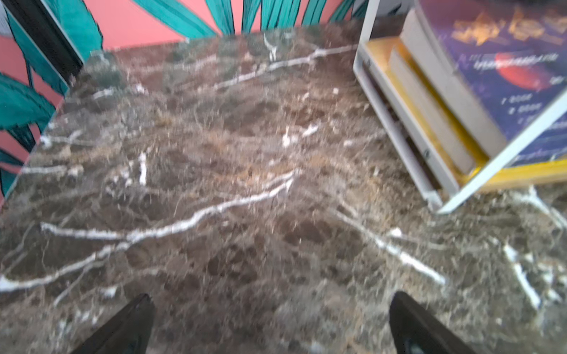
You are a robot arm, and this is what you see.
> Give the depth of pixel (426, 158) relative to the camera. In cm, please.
20.6 cm
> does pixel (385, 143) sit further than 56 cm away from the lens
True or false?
false
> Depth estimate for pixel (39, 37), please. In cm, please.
32.5 cm
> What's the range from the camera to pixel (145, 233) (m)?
0.198 m
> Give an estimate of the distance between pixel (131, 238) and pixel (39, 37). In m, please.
0.356 m
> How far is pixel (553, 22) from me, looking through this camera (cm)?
21.2 cm
